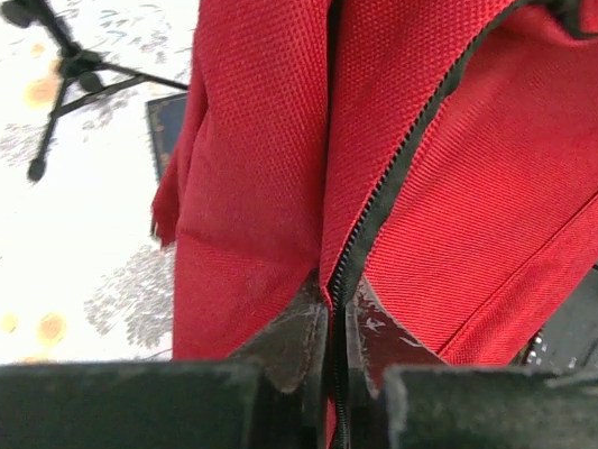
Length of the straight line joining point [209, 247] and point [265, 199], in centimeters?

3.9 centimeters

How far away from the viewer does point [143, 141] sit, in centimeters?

51.1 centimeters

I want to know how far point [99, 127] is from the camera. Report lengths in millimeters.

519 millimeters

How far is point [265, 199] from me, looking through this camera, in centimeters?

11.7 centimeters

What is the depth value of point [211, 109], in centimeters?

10.9 centimeters

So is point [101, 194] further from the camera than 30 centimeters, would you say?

Yes

